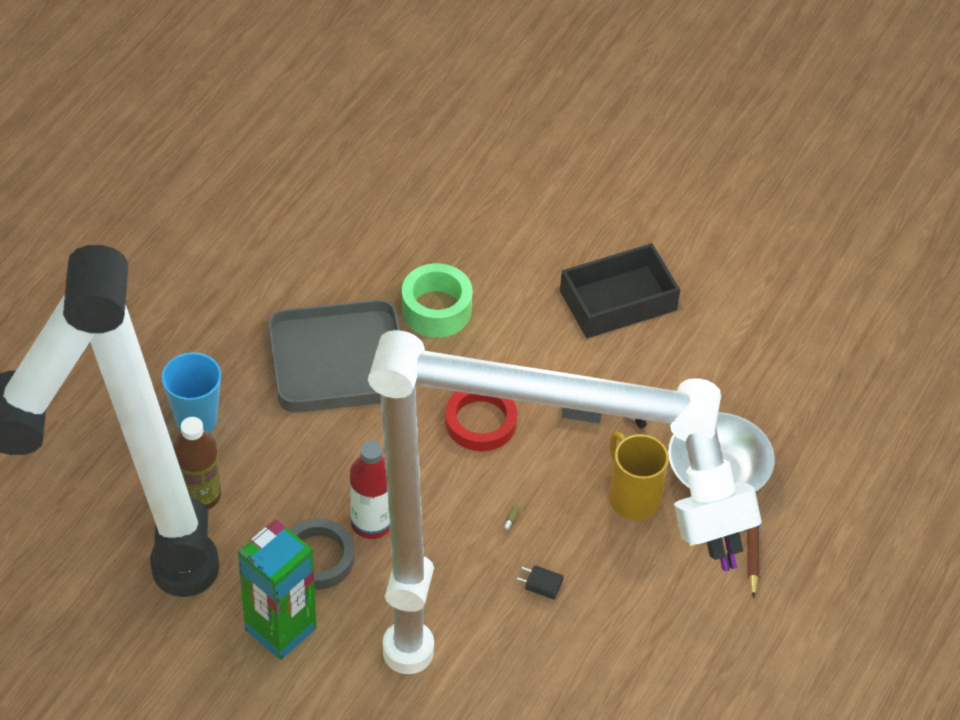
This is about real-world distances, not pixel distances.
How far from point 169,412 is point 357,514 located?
0.359m

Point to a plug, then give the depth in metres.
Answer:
(542,581), 3.136 metres

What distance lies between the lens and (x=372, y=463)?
10.071 ft

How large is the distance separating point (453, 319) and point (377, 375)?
85.9cm

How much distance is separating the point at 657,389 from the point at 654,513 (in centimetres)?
58.3

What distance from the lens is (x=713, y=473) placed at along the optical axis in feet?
8.864

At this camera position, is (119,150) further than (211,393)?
Yes

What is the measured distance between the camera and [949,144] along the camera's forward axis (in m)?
3.704

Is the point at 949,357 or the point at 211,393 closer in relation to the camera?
the point at 211,393

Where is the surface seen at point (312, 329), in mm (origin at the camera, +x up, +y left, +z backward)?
(47, 256, -3417)

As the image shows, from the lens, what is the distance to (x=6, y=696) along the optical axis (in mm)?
3019

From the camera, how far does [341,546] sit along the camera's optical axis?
125.14 inches

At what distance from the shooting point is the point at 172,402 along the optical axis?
3224 millimetres

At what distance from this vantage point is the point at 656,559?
3188 mm

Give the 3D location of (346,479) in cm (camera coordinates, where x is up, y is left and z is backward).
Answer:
(-17.4, 19.4, -325.4)

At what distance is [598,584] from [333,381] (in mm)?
521

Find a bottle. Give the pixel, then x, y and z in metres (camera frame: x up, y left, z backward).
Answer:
(198, 462), at (-0.143, 0.393, -3.118)

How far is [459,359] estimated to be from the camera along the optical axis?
2.583m

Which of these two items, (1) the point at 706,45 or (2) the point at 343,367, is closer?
(2) the point at 343,367
